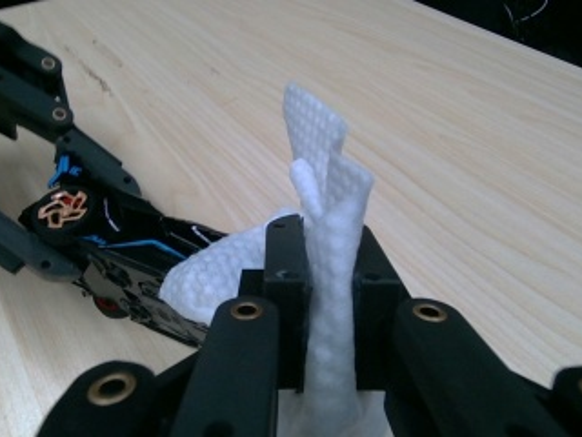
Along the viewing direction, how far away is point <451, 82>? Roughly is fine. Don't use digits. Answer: Thirty-two centimetres
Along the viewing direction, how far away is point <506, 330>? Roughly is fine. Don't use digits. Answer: Eighteen centimetres
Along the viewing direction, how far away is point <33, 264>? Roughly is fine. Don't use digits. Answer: Thirteen centimetres
